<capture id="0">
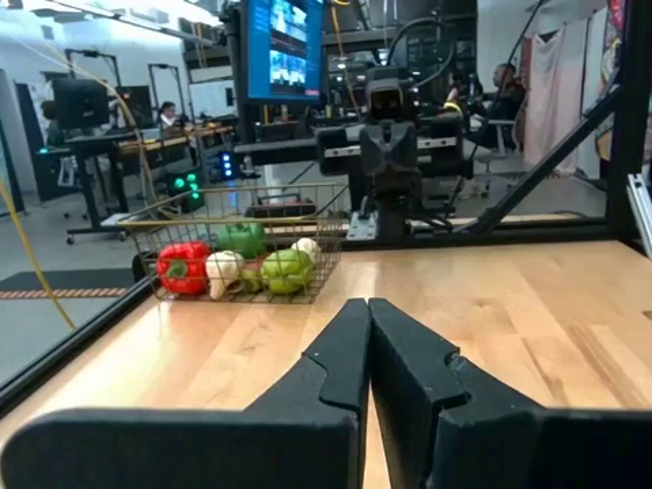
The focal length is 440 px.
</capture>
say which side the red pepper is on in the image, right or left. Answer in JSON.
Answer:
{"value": "left"}
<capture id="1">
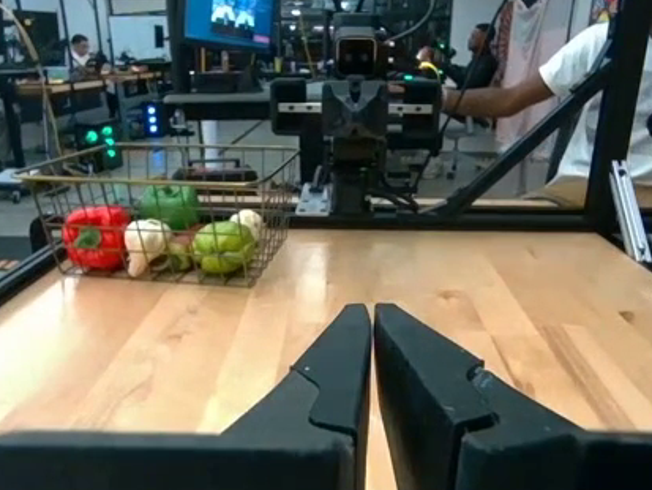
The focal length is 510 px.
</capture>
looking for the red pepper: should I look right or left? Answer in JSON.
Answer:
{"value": "left"}
